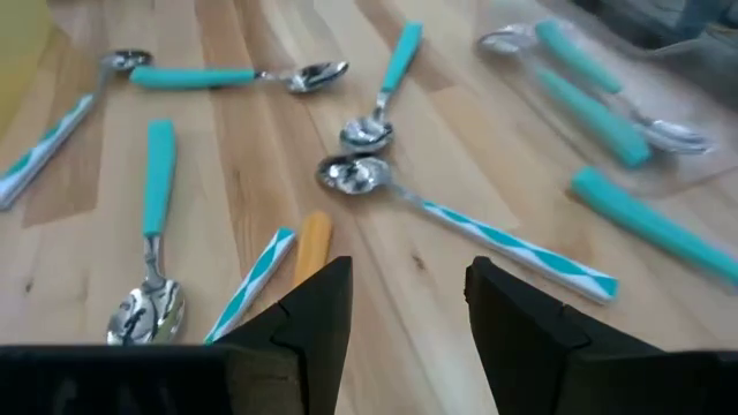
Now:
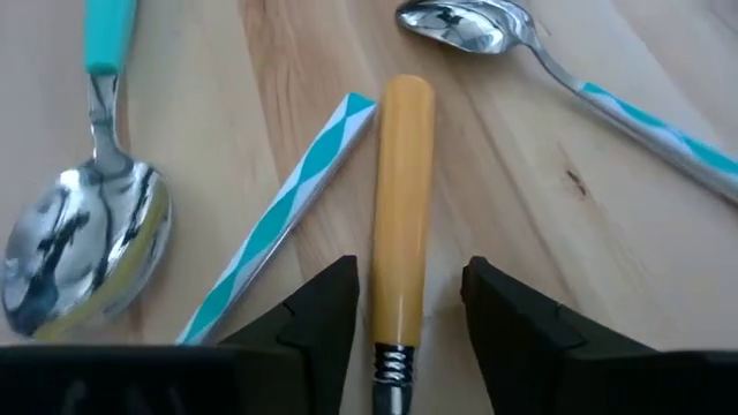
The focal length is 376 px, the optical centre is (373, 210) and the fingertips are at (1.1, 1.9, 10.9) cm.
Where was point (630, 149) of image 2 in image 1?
[453, 237]
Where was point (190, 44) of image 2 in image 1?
[197, 210]
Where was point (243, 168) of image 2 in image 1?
[222, 277]
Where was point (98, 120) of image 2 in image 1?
[149, 260]
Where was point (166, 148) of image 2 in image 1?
[183, 269]
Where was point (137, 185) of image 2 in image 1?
[168, 292]
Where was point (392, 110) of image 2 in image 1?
[305, 235]
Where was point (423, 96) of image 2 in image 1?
[324, 223]
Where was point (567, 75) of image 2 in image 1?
[414, 198]
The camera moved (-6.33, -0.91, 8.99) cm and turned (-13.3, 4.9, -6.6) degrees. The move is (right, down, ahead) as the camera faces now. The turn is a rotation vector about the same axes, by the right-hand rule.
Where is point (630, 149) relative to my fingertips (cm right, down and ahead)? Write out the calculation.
Match in image 1: (453, 237)
Lens distortion: small
Without the rotation = (453, 237) rotated by (13.3, -4.9, 6.6) degrees = (422, 157)
Shift in x = 422 - 630 = -208 px
Pixels from centre = 422 - 373 = 49 px
Depth = (focal length * move right - pixels from centre * move ahead) / shift = (376 * (-6.33) - 49 * 8.99) / (-208) = (-2380.08 - 440.51) / (-208) = -2820.59 / (-208) = 13.6 cm
Right of the camera = (x - centre x) * depth / focal length = (630 - 373) * 13.6 / 376 = 9.3 cm
Down from the camera = (y - centre y) * depth / focal length = (149 - 210) * 13.6 / 376 = -2.2 cm
Offset = (right, down, depth) - fingertips = (9.3, -2.2, 13.6) - (1.1, 1.9, 10.9) = (8.2, -4.1, 2.7) cm
Would closing now pinch that exact spot? no
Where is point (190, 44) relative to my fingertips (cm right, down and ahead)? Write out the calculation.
Match in image 1: (197, 210)
Lens distortion: small
Without the rotation = (197, 210) rotated by (13.3, -4.9, 6.6) degrees = (155, 95)
Shift in y = 95 - 44 = 51 px
Pixels from centre = 95 - 210 = -115 px
Depth = (focal length * move down - pixels from centre * move ahead) / shift = (376 * (-0.91) - (-115) * 8.99) / 51 = (-342.16 - (-1033.85)) / 51 = 691.69 / 51 = 13.6 cm
Right of the camera = (x - centre x) * depth / focal length = (190 - 373) * 13.6 / 376 = -6.6 cm
Down from the camera = (y - centre y) * depth / focal length = (44 - 210) * 13.6 / 376 = -6.0 cm
Offset = (right, down, depth) - fingertips = (-6.6, -6.0, 13.6) - (1.1, 1.9, 10.9) = (-7.7, -7.9, 2.7) cm
Would closing now pinch that exact spot? no
